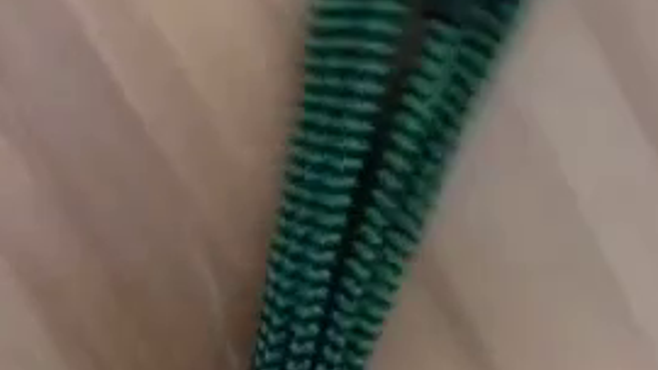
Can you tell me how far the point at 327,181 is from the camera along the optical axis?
0.336 ft

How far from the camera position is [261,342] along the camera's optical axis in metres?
0.104

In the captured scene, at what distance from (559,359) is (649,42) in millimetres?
47

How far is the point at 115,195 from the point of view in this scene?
0.107 metres

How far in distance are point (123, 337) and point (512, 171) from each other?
60 mm

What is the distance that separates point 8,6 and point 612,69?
83 millimetres

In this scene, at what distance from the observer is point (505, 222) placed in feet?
0.385

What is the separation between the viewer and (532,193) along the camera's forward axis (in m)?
0.118

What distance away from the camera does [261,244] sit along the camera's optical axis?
0.111 m

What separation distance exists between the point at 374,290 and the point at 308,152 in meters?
0.020

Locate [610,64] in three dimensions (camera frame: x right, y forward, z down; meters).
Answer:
(0.038, 0.118, -0.016)

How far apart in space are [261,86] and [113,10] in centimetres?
2.2

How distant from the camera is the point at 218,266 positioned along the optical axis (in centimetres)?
11.0

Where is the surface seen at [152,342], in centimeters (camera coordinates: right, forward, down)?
(-2.5, 10.9, 2.3)

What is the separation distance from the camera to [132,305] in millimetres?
109

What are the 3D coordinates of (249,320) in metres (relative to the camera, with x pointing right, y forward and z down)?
(-0.012, 0.112, 0.019)

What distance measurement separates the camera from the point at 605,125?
119mm
